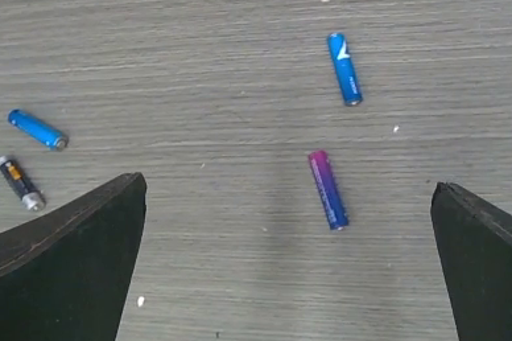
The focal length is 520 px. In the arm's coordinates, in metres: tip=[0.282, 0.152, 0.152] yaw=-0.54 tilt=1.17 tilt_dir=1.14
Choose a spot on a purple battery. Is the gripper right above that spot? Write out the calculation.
Purple battery: pixel (318, 161)
Spot straight below the gripper: (348, 231)
Gap right in the image ≈ -0.014 m
Gap up in the image ≈ 0.037 m
Image right, in the arm's axes = (cos(yaw), sin(yaw)) = (cos(-0.54), sin(-0.54)) = (0.858, -0.514)
Image up, in the arm's axes = (-sin(yaw), cos(yaw)) = (0.514, 0.858)
Move = gap right × image right + gap up × image up = -0.014 × (0.858, -0.514) + 0.037 × (0.514, 0.858) = (0.007, 0.039) m
Target = tip + move = (0.282, 0.152) + (0.007, 0.039) = (0.289, 0.191) m
Length of the move = √(0.007² + 0.039²) = 0.040 m
Lined up (within 0.02 m)? 0.040 ≥ 0.02, so no
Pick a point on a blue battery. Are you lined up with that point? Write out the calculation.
Blue battery: pixel (337, 42)
Spot straight below the gripper: (348, 231)
Gap right in the image ≈ -0.003 m
Gap up in the image ≈ 0.104 m
Image right, in the arm's axes = (cos(yaw), sin(yaw)) = (cos(-0.54), sin(-0.54)) = (0.858, -0.514)
Image up, in the arm's axes = (-sin(yaw), cos(yaw)) = (0.514, 0.858)
Move = gap right × image right + gap up × image up = -0.003 × (0.858, -0.514) + 0.104 × (0.514, 0.858) = (0.051, 0.091) m
Target = tip + move = (0.282, 0.152) + (0.051, 0.091) = (0.333, 0.243) m
Length of the move = √(0.051² + 0.091²) = 0.104 m
Lined up (within 0.02 m)? 0.104 ≥ 0.02, so no
